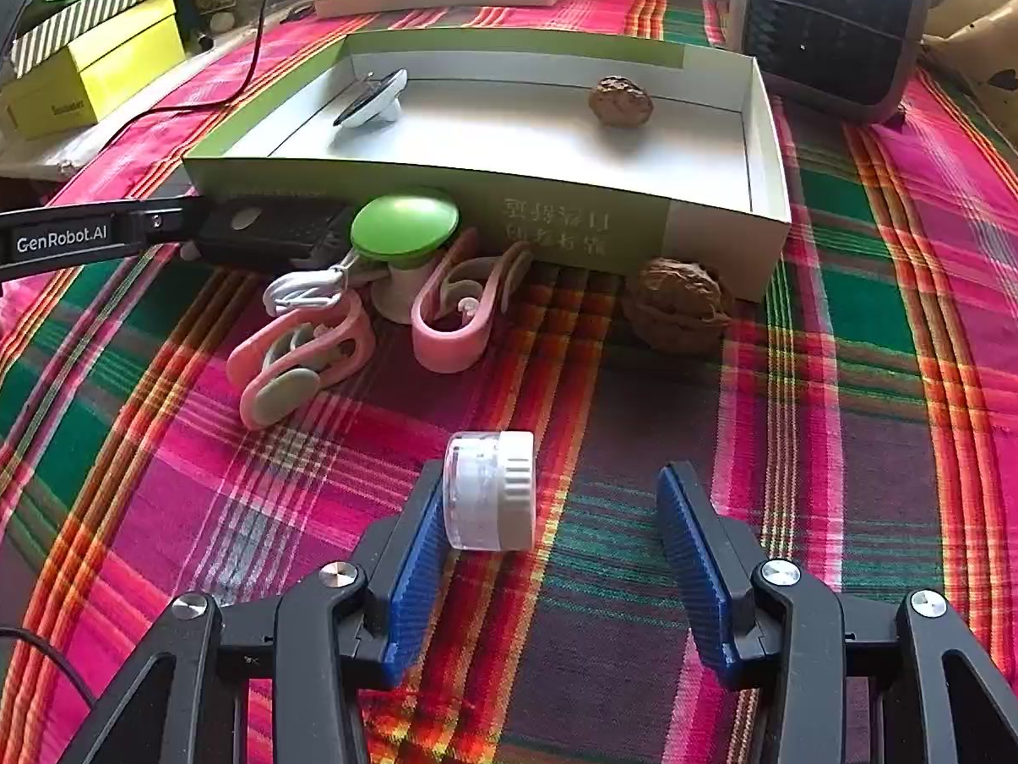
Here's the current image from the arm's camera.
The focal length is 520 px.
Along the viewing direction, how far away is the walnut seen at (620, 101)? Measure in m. 0.215 m
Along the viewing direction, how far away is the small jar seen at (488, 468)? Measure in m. 0.098 m
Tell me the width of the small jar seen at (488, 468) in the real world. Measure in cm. 1.8 cm
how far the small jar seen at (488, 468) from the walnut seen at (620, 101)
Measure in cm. 18.2 cm
